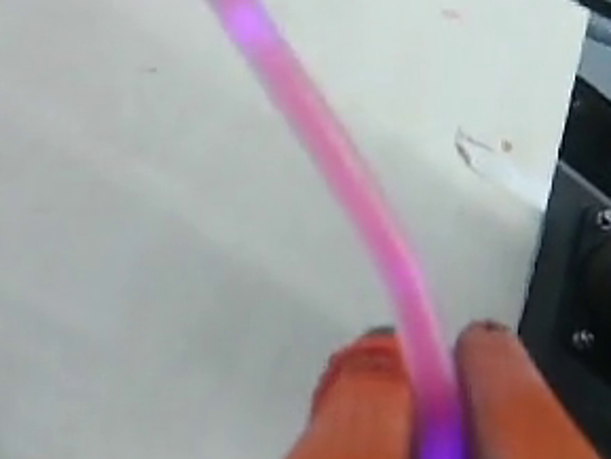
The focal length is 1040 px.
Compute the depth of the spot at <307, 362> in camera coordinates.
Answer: ~14.9 in
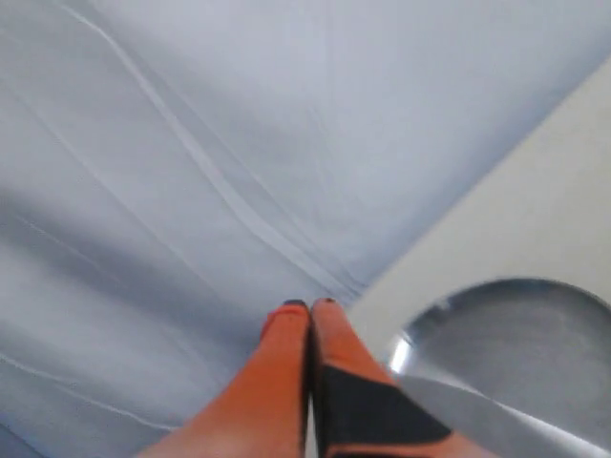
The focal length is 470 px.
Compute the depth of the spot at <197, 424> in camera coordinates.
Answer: ~2.6 in
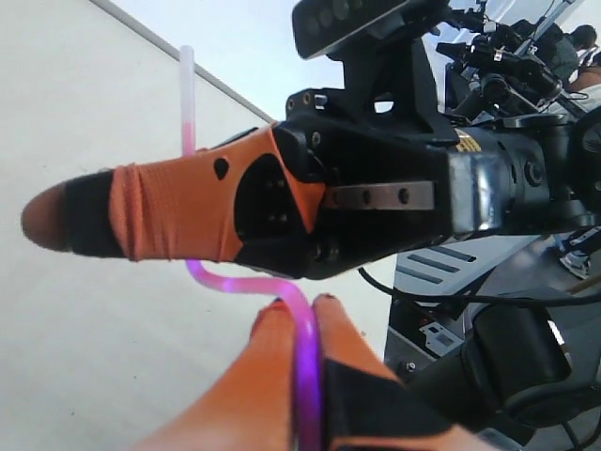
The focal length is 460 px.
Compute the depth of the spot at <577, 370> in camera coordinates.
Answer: ~12.9 in
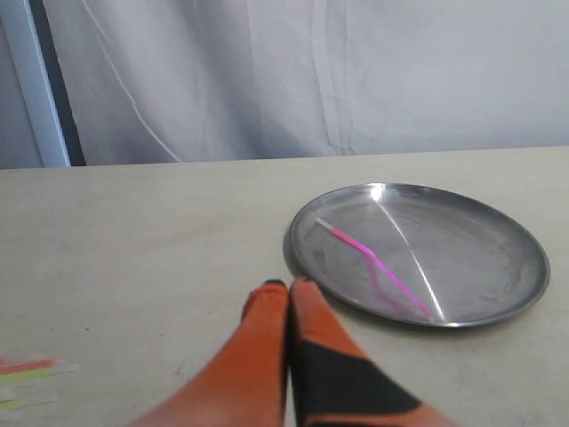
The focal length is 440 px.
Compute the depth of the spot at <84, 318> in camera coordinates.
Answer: ~14.6 in
